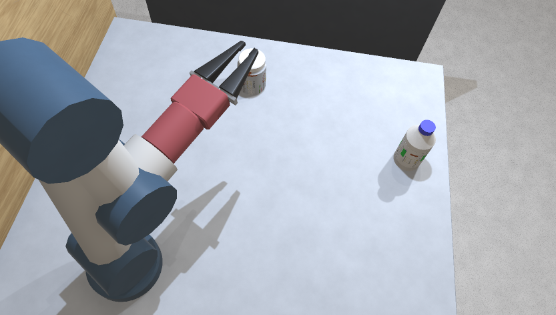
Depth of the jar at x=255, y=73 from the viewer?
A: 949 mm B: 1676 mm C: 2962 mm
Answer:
A
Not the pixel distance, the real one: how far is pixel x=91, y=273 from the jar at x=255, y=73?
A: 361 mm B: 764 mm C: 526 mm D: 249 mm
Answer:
C
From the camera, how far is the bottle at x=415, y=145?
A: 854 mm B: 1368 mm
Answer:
A
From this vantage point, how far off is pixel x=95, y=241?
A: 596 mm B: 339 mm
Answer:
A
